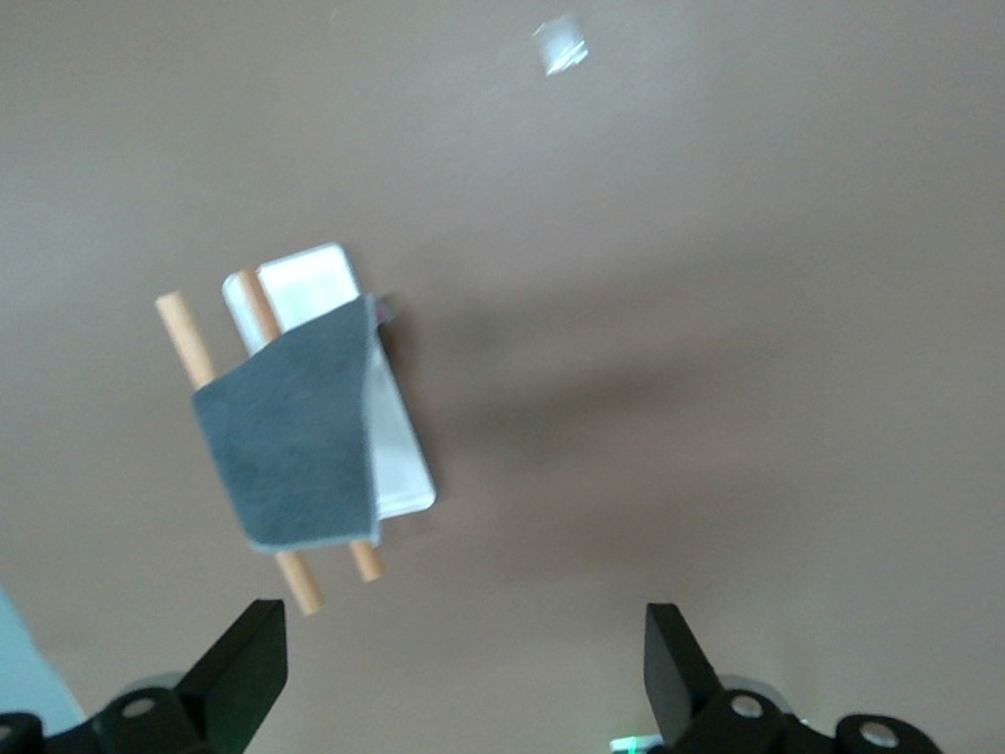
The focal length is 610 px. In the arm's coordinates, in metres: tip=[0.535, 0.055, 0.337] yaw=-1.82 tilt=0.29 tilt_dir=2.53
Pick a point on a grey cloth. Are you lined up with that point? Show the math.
Grey cloth: at (280, 420)
Spot straight below the gripper: (539, 309)
Offset right in the image: about -0.165 m
Offset up in the image: about -0.045 m
Image right, in the arm's axes = (cos(yaw), sin(yaw)) = (cos(-1.82), sin(-1.82)) = (-0.247, -0.969)
Image up, in the arm's axes = (-sin(yaw), cos(yaw)) = (0.969, -0.247)
Move = offset right * image right + offset up * image up = -0.165 * (-0.247, -0.969) + (-0.045) * (0.969, -0.247) = (-0.003, 0.171) m
Goal = tip + move = (0.535, 0.055) + (-0.003, 0.171) = (0.532, 0.226) m
Distance to move = sqrt((-0.003)^2 + 0.171^2) = 0.171 m
Lined up (within 0.02 m)? 0.171 >= 0.02, so no
